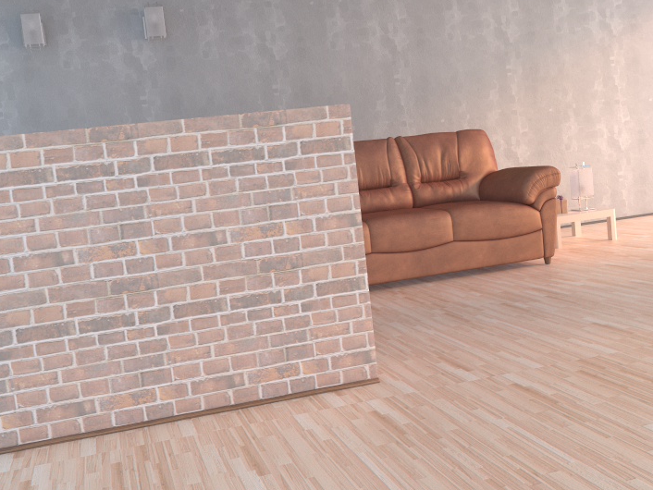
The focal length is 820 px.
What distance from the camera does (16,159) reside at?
271 cm

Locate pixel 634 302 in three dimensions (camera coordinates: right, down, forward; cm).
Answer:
(151, 28, 402)

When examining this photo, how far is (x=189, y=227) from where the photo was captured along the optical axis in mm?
2887

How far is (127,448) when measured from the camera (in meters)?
2.68

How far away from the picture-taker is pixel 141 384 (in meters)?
2.88

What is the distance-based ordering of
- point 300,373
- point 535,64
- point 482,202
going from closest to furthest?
point 300,373, point 482,202, point 535,64

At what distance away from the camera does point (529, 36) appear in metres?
7.22

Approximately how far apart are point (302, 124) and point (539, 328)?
152 centimetres

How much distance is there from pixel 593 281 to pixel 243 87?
127 inches

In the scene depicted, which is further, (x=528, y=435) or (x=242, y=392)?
(x=242, y=392)

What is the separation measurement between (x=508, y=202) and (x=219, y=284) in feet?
9.77

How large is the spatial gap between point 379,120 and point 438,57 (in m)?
0.76

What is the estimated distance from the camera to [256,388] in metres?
3.00

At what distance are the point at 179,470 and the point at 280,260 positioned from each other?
34.2 inches

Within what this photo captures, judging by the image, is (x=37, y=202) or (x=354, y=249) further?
(x=354, y=249)

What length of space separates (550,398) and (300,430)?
838 mm

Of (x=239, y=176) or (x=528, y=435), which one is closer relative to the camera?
(x=528, y=435)

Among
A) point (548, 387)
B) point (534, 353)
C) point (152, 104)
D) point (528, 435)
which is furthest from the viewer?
point (152, 104)

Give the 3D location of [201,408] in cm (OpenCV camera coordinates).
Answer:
(-45, 59, 295)

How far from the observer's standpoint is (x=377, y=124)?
6893mm

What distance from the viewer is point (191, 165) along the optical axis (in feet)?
9.43

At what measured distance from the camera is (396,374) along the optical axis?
3.21 meters

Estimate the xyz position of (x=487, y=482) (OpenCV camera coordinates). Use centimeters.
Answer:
(42, 61, 211)
